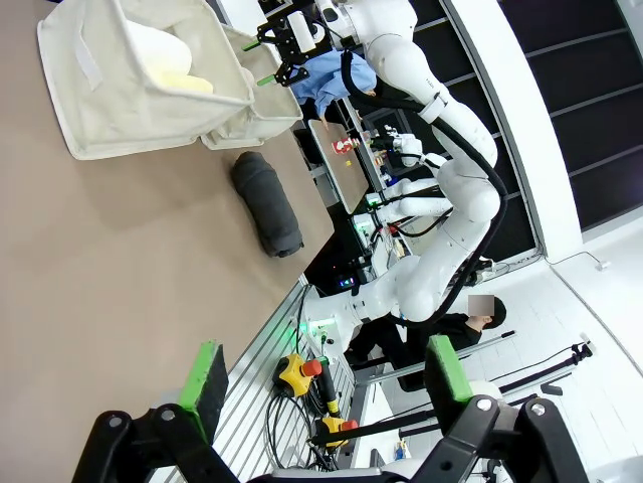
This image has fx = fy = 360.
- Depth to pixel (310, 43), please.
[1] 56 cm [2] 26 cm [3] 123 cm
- [1]
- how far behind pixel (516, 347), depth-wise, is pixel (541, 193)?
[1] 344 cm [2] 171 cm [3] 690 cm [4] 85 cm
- [4]
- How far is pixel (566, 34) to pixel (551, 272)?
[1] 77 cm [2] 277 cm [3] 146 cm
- [2]
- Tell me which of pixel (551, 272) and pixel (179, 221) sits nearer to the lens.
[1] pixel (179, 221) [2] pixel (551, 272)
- [1]
